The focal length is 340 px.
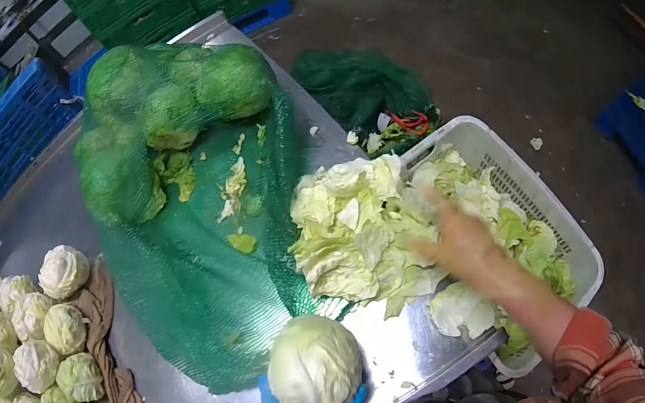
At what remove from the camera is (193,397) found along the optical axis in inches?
19.19

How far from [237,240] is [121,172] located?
0.267 meters

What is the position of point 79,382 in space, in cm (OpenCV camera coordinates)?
(-45.6, 32.6, 44.2)

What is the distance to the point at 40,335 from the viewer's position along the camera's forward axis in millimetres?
510

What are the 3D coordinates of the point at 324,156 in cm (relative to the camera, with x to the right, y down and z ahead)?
(0.5, -8.8, 66.1)

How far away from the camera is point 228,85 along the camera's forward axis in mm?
590

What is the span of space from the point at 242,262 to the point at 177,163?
0.294 m

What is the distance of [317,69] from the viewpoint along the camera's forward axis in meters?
1.201

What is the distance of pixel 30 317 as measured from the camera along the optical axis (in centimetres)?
50.7

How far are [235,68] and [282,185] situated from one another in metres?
0.253

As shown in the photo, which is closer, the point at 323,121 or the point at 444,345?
the point at 444,345

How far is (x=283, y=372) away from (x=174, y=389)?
0.315 metres

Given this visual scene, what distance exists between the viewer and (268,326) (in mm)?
512

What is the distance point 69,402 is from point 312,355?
0.539 m

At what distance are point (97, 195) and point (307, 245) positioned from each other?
42.5 centimetres

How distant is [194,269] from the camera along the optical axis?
54.8cm

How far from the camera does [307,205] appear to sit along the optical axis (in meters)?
0.589

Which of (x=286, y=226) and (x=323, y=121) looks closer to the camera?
(x=286, y=226)

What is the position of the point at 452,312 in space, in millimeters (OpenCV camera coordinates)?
(205, 165, 477)

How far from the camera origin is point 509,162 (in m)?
0.835
